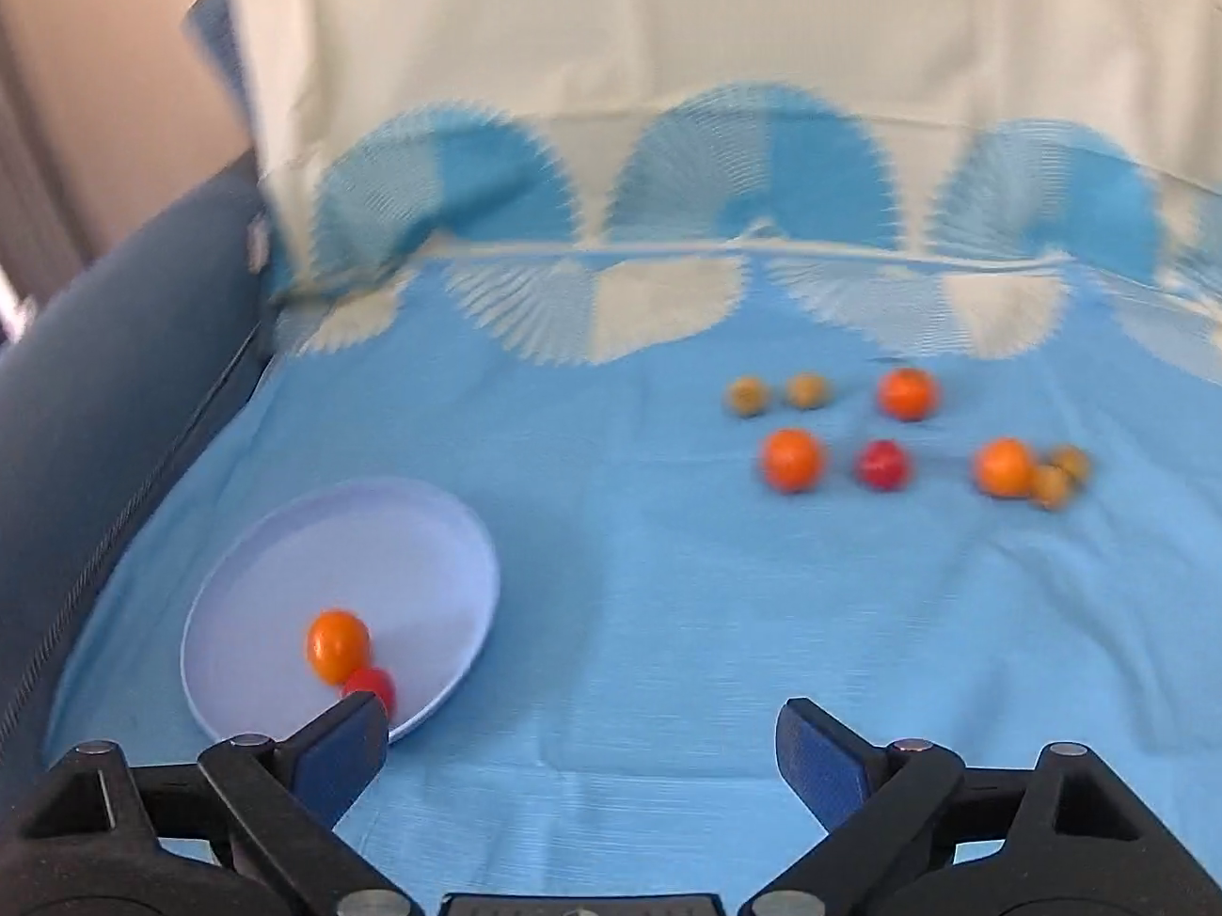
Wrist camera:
<question>in this photo, which way does the round pale-blue plastic plate near (x=394, y=551) have to slide to end up at the orange near (x=791, y=458): right or left?</question>
<answer>right</answer>
<question>is the orange near (x=791, y=458) more than 7 cm across</question>
<answer>nope</answer>
